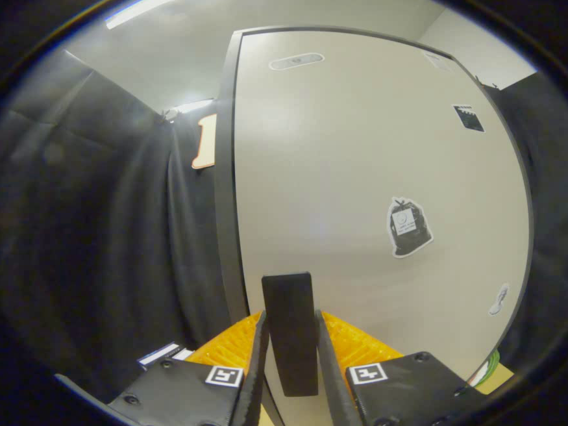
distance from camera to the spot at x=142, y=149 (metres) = 0.746
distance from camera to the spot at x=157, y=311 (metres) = 0.623
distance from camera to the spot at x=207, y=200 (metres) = 0.724
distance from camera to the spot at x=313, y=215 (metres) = 0.154
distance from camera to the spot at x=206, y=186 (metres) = 0.736
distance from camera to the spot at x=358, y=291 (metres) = 0.143
